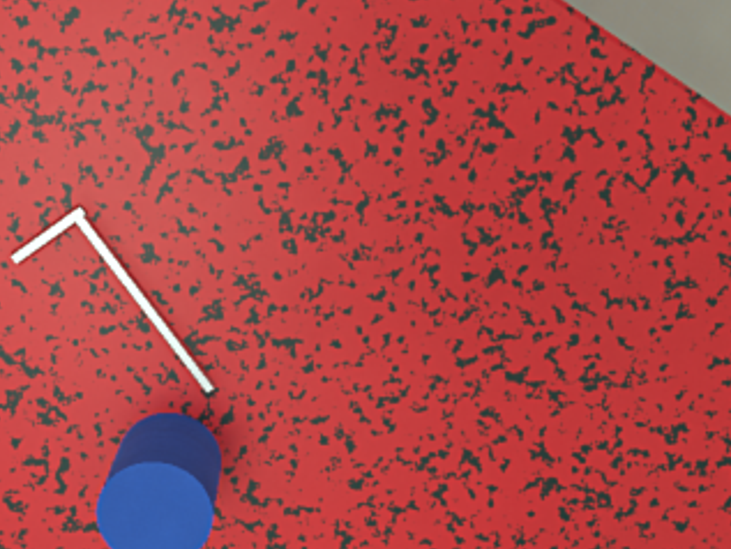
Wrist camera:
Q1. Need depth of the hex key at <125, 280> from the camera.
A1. Estimated at 29.8 cm.

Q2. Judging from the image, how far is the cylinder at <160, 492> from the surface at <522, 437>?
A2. About 11.0 cm.

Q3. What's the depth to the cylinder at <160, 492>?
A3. The camera is 27.8 cm from the cylinder at <160, 492>.

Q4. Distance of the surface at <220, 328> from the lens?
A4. About 30.7 cm from the camera.

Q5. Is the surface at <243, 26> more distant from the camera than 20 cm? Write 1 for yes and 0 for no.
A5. 1

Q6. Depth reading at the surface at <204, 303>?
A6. I'd estimate 30.5 cm.

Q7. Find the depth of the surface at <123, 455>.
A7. That's 28.8 cm.

